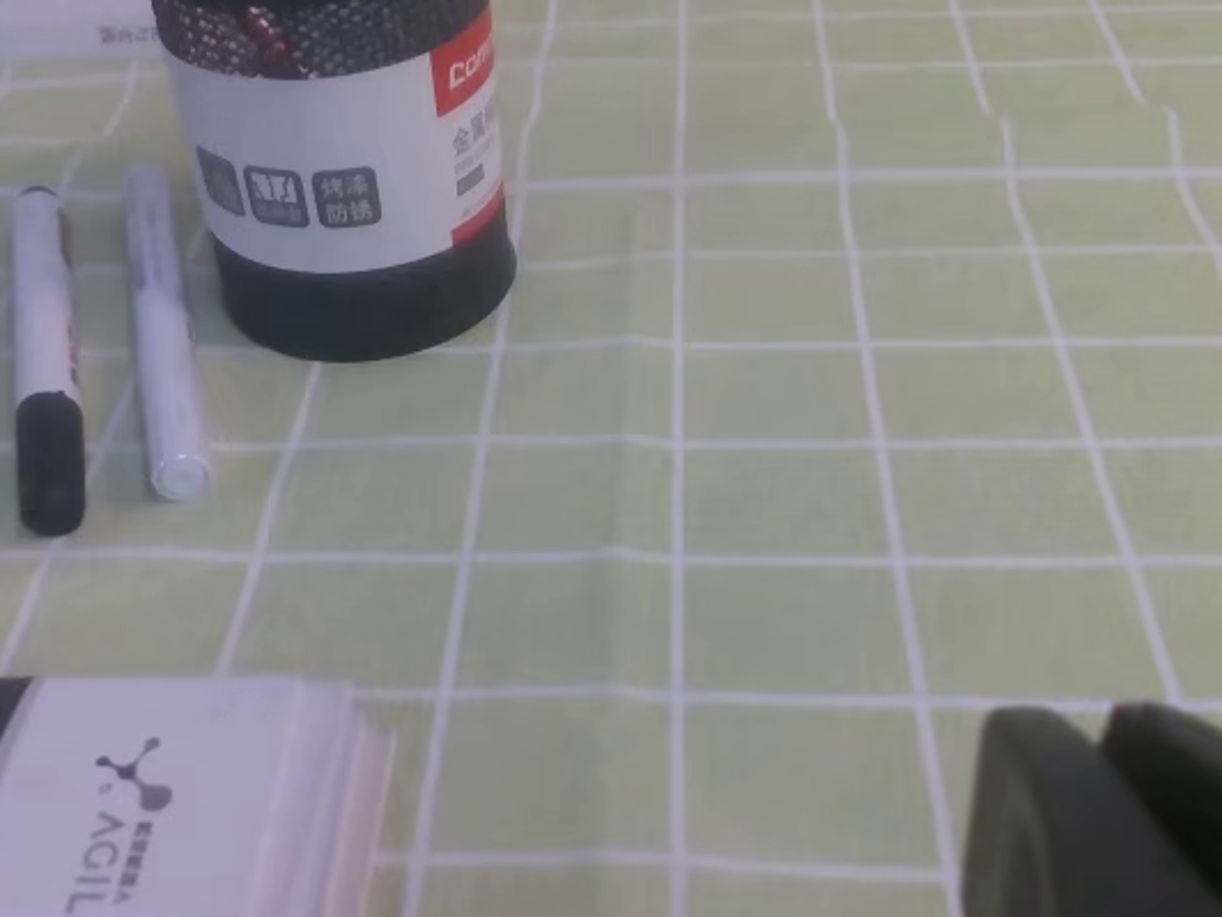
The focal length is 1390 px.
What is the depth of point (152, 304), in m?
0.366
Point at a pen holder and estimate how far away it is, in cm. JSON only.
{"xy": [338, 178], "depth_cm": 32.1}
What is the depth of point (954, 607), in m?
0.288
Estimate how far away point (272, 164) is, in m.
0.327
